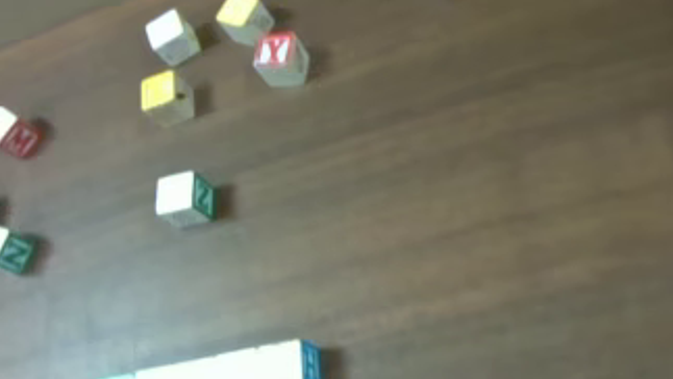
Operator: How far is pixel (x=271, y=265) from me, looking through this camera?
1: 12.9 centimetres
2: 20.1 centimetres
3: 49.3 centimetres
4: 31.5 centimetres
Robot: 3: 49.3 centimetres
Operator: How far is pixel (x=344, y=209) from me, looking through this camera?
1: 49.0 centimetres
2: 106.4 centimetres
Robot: 1: 49.0 centimetres
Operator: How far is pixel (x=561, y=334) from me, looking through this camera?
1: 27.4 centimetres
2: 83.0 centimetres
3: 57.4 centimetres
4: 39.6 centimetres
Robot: 4: 39.6 centimetres
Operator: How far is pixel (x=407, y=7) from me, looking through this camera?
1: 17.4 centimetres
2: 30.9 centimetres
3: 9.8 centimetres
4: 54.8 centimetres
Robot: 4: 54.8 centimetres
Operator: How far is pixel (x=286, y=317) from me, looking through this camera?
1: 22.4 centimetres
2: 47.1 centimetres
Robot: 2: 47.1 centimetres
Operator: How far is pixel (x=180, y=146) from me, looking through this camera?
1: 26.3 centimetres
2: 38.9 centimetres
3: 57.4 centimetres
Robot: 3: 57.4 centimetres
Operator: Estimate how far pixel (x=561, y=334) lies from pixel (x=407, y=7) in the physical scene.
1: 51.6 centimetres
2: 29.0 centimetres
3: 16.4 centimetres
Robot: 2: 29.0 centimetres
